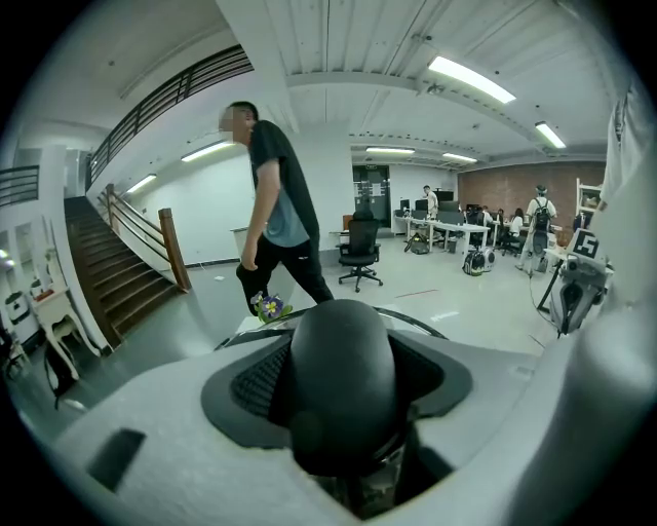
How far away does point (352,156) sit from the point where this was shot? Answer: About 391.0 cm from the camera.
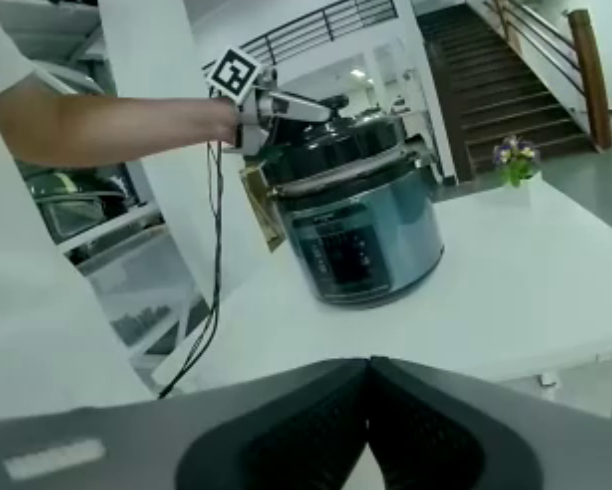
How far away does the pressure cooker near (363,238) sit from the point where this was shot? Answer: About 38.7 cm from the camera.
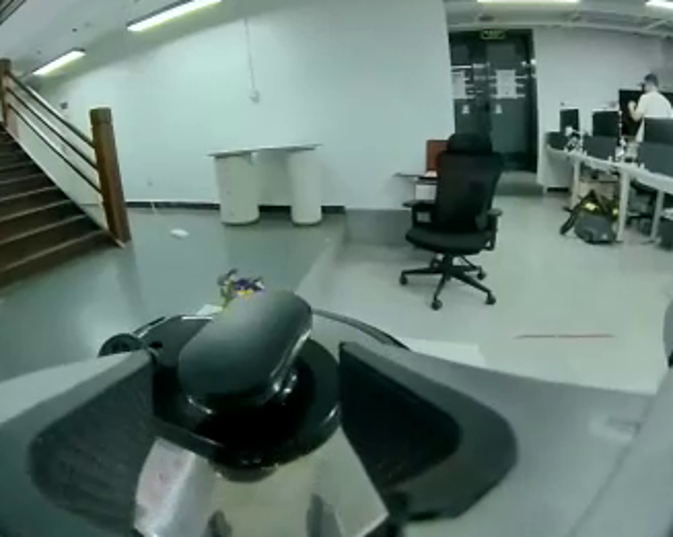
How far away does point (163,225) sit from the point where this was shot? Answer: About 297.1 cm from the camera.
